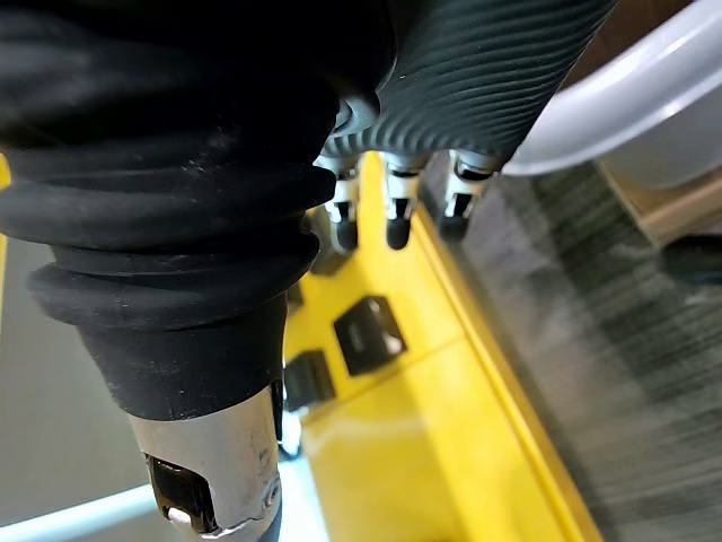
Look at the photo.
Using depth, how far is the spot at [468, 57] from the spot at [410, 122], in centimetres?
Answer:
2.4
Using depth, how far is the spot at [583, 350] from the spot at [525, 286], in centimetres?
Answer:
13.6
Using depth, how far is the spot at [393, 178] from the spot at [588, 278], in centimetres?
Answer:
53.0
